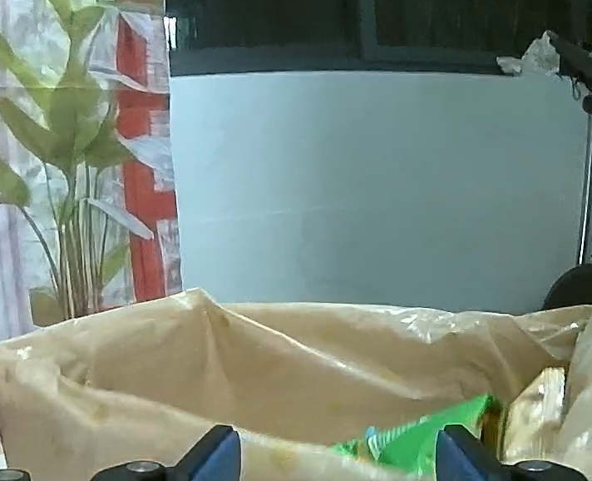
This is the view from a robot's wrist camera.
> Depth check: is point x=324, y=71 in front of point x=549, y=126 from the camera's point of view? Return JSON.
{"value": true}
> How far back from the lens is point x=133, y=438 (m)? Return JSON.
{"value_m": 0.22}
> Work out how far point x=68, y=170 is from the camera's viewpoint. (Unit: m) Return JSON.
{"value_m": 0.79}
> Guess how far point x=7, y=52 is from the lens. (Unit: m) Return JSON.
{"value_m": 0.69}
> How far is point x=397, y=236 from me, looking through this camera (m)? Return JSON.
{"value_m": 1.42}
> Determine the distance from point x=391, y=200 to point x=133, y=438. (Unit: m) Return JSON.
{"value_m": 1.23}
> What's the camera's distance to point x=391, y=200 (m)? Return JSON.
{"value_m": 1.41}
